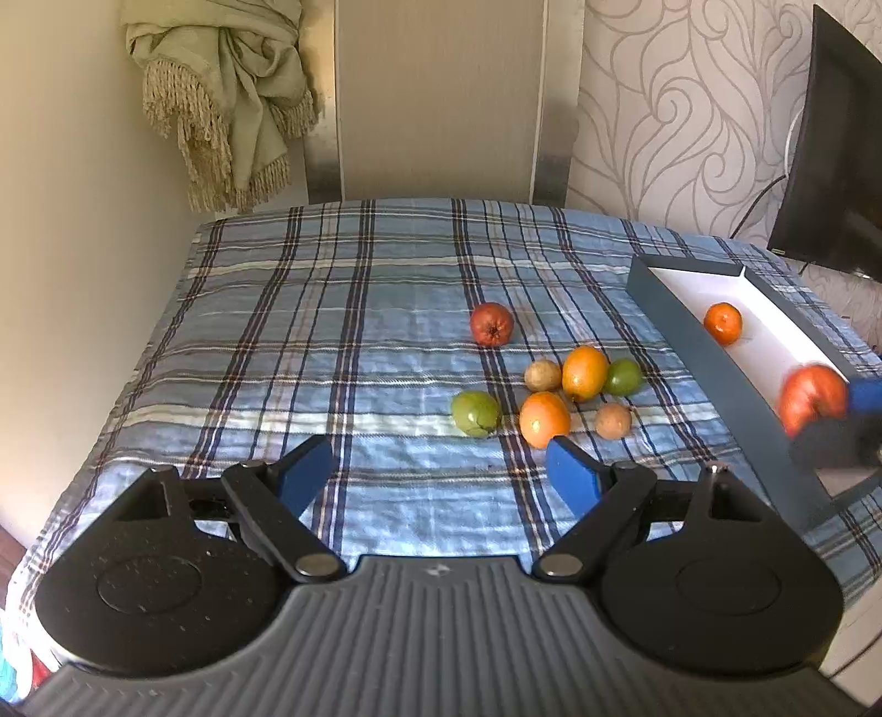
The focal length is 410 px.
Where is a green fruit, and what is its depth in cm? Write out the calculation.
Location: (476, 412)
Endpoints: (451, 414), (500, 414)
Apparent span = 500 - 451 = 49 px
Physical span ≈ 2.8 cm
Distance = focal length * physical span / apparent span = 410 * 2.8 / 49 = 23.4 cm
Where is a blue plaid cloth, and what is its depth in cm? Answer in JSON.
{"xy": [304, 322], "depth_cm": 33.3}
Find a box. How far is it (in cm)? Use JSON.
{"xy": [742, 376], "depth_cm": 22.4}
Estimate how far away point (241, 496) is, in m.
0.077
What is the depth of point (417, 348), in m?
0.311
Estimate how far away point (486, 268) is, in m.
0.416
